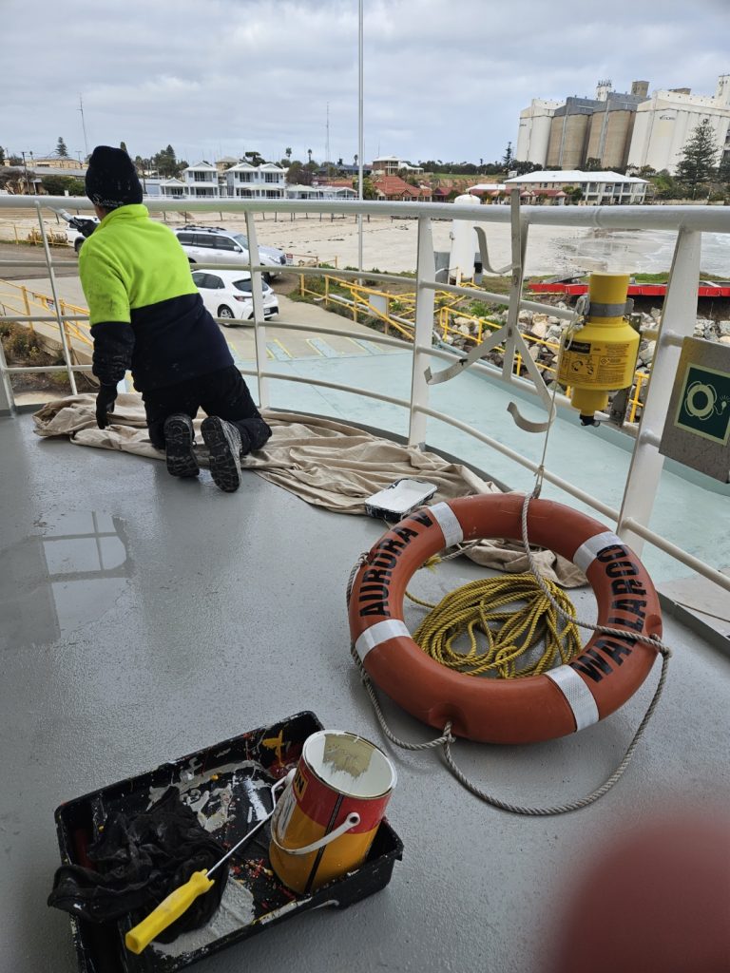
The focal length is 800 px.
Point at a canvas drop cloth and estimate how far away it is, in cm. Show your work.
Pixel: (310, 468)
Edge pixels: (45, 406), (582, 573)
Size in pixels = √((582 − 45)² + (573 − 406)²) = 562 px
True size ≈ 205.9 cm
Depth = focal length × true size ÷ size in pixels = 800 × 205.9 ÷ 562 = 293.1 cm
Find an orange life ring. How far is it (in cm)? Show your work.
Pixel: (525, 695)
Edge pixels: (350, 607), (659, 637)
Size in pixels = √((659 − 350)² + (637 − 607)²) = 310 px
True size ≈ 67.2 cm
Depth = focal length × true size ÷ size in pixels = 800 × 67.2 ÷ 310 = 173.4 cm
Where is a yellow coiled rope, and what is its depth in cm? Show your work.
Pixel: (499, 626)
Edge pixels: (419, 626), (577, 629)
Size in pixels = √((577 − 419)² + (629 − 626)²) = 158 px
True size ≈ 38.5 cm
Depth = focal length × true size ÷ size in pixels = 800 × 38.5 ÷ 158 = 194.9 cm
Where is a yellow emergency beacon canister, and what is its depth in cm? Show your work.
Pixel: (601, 348)
Edge pixels: (585, 423), (616, 274)
Size in pixels = √((616 − 585)² + (423 − 274)²) = 152 px
True size ≈ 34.8 cm
Depth = focal length × true size ÷ size in pixels = 800 × 34.8 ÷ 152 = 183.2 cm
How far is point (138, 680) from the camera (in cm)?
181.3
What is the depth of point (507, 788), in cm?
158.3
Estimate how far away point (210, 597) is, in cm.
211.8
